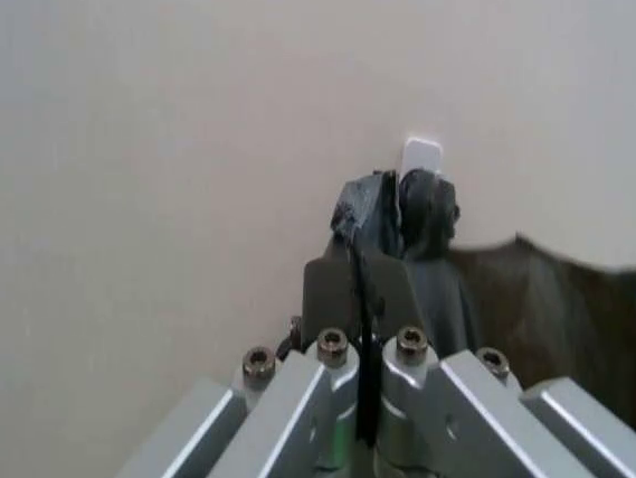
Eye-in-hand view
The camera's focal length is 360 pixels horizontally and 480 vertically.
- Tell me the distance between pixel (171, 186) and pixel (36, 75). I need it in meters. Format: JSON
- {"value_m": 0.135}
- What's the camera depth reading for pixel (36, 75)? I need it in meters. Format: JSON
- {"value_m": 0.327}
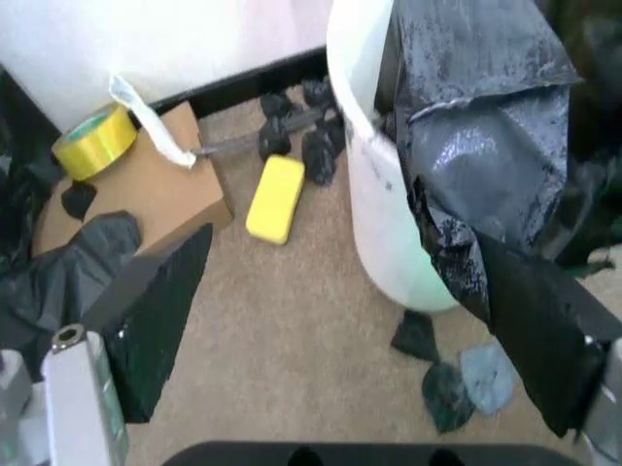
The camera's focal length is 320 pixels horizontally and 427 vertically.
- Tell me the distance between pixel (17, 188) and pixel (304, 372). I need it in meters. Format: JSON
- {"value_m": 0.473}
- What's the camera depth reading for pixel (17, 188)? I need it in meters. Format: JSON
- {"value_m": 0.465}
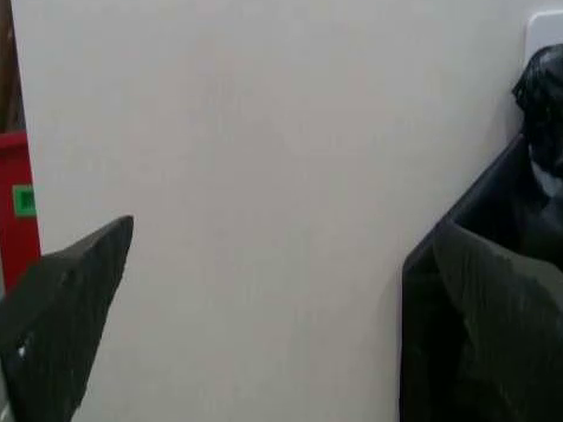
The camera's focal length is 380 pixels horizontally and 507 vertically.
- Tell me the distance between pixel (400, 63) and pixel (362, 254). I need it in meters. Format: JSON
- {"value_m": 0.167}
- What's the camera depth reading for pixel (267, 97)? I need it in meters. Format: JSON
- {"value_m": 0.443}
